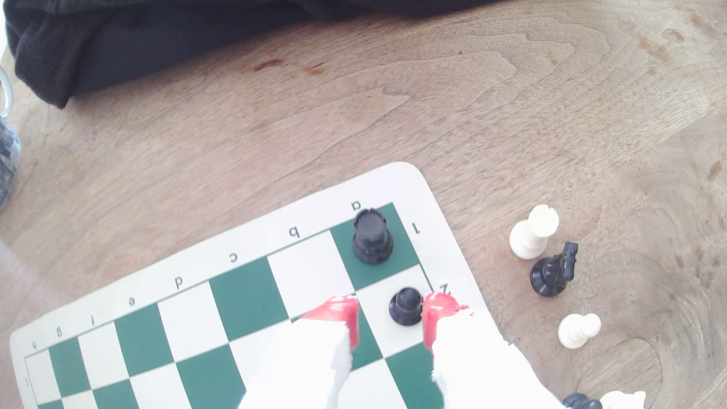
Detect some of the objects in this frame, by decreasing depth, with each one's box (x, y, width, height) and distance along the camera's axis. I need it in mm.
- green white chessboard: [11, 162, 476, 247], 235 mm
- white chess pawn: [509, 204, 50, 56], 233 mm
- black chess pawn: [389, 287, 34, 39], 226 mm
- black chess pawn: [530, 242, 48, 55], 222 mm
- black chess pawn: [352, 209, 41, 55], 221 mm
- white chess pawn: [558, 314, 43, 35], 220 mm

